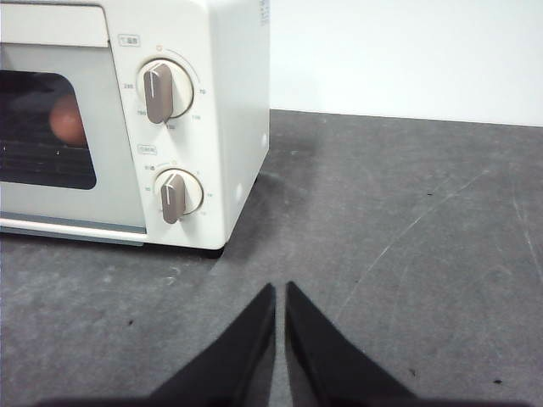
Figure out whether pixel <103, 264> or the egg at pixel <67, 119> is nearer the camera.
The egg at pixel <67, 119>
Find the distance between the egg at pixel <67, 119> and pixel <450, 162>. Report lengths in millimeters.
465 mm
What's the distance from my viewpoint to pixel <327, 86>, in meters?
0.678 m
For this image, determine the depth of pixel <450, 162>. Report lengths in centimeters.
52.9 cm
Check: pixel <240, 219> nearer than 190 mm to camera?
No
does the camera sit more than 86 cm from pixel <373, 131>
No
